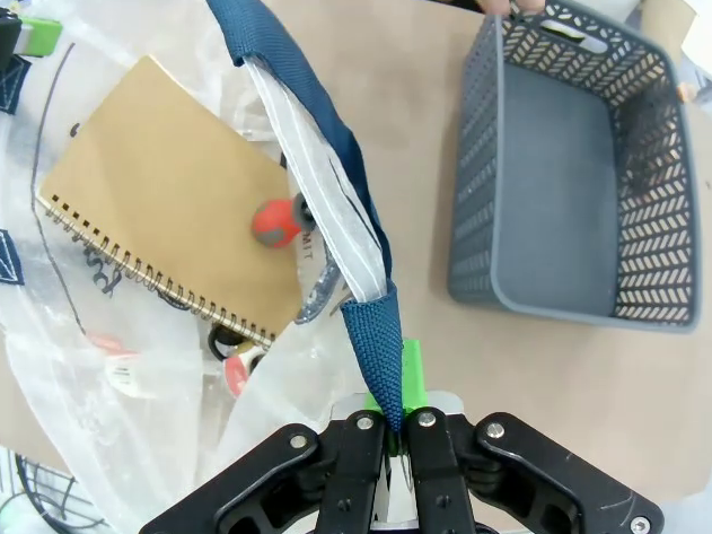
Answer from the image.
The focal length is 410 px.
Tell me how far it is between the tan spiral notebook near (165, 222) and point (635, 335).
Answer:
The distance separating the tan spiral notebook near (165, 222) and point (635, 335) is roughly 47.9 centimetres.
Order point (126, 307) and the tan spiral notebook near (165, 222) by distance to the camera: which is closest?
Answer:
Of point (126, 307) and the tan spiral notebook near (165, 222), the camera is closer to the tan spiral notebook near (165, 222).
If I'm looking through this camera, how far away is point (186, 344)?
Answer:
The estimated depth of point (186, 344) from the camera is 32.7 centimetres.
